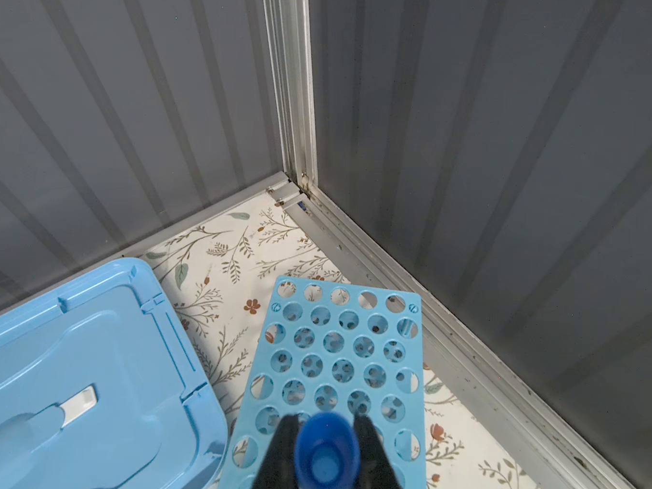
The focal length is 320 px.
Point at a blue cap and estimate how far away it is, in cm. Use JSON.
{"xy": [326, 443], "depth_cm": 7.8}
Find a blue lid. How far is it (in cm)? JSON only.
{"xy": [56, 431], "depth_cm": 26.6}
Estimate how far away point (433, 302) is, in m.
0.38
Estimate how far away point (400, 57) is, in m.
0.27
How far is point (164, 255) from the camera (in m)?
0.38
